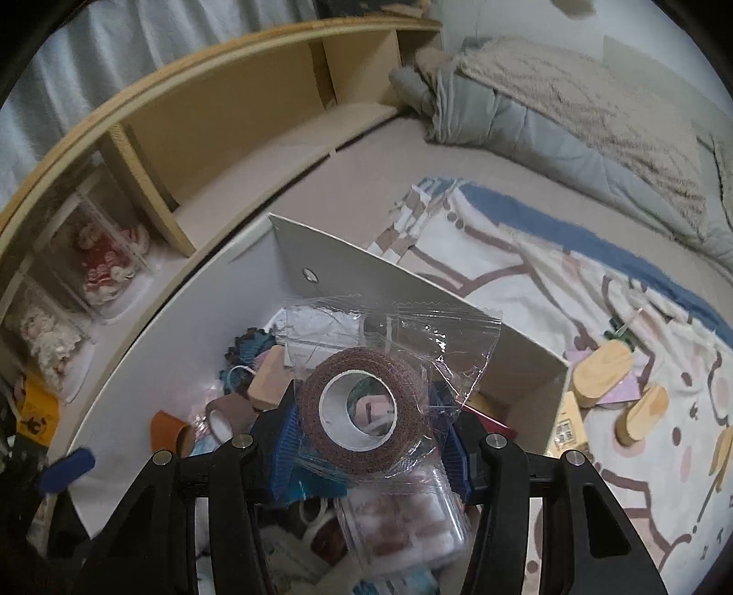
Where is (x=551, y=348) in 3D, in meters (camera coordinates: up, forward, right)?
(-0.037, 0.263, 0.201)

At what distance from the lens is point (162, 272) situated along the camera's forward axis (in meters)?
0.367

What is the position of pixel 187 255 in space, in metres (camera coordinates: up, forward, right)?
(0.094, 0.368, -0.282)

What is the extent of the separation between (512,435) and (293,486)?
0.507 feet

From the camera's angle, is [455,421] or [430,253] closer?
[455,421]

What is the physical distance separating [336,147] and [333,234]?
0.286 m

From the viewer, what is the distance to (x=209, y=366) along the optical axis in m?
0.238

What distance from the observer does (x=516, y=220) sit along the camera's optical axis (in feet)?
1.147

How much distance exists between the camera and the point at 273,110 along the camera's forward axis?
0.586 m

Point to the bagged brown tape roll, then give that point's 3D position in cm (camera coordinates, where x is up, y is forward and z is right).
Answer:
(364,407), at (-3.7, 11.2, -0.2)

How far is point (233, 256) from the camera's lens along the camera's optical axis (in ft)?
0.692

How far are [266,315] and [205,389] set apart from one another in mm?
102

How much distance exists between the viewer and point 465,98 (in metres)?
0.430

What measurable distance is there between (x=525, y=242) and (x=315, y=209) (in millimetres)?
319

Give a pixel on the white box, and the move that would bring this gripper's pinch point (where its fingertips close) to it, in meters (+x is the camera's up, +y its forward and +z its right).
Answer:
[193,330], offset (0.024, 0.076, -0.148)

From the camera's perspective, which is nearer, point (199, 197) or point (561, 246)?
point (561, 246)

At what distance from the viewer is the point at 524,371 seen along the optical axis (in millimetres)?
174

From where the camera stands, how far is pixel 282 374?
0.712 feet

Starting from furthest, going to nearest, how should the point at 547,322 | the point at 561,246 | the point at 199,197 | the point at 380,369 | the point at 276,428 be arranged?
the point at 199,197 > the point at 561,246 > the point at 547,322 > the point at 380,369 > the point at 276,428
